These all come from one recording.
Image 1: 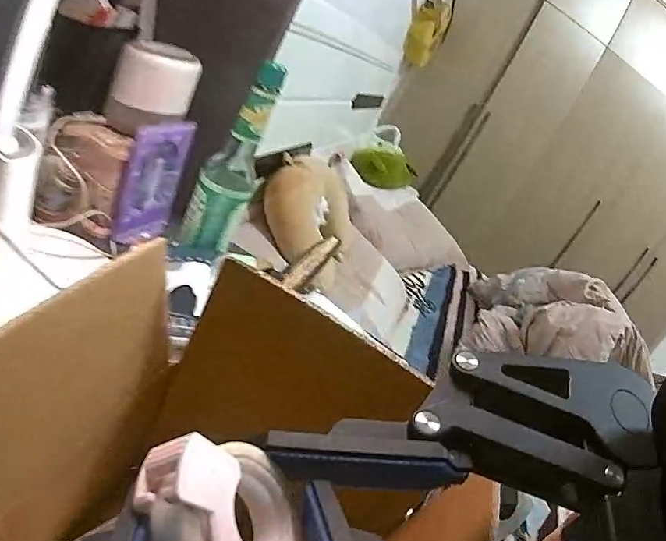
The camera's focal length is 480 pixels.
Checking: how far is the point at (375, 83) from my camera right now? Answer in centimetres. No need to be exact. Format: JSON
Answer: {"answer_cm": 160}
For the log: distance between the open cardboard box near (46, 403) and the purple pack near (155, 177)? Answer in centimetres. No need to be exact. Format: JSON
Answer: {"answer_cm": 38}
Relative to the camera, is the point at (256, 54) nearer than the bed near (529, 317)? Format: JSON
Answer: {"answer": true}
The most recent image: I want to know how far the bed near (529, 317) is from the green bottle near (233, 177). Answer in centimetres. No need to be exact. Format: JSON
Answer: {"answer_cm": 97}
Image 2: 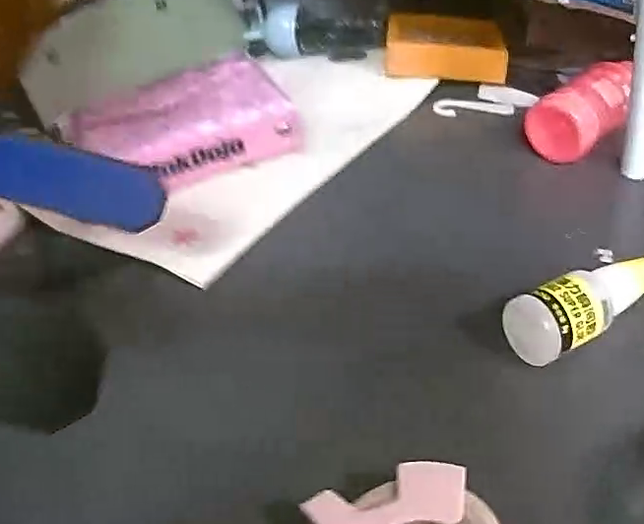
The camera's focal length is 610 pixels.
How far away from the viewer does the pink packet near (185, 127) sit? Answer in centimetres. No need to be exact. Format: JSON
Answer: {"answer_cm": 28}
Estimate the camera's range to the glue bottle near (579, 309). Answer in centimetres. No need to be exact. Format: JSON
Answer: {"answer_cm": 17}
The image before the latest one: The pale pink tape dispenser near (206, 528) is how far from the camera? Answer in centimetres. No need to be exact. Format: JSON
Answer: {"answer_cm": 8}
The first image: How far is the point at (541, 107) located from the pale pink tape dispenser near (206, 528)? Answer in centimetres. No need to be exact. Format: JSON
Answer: {"answer_cm": 271}
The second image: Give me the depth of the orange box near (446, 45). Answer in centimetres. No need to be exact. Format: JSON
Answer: {"answer_cm": 34}
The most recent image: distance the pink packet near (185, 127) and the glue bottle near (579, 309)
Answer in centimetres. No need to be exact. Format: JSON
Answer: {"answer_cm": 20}
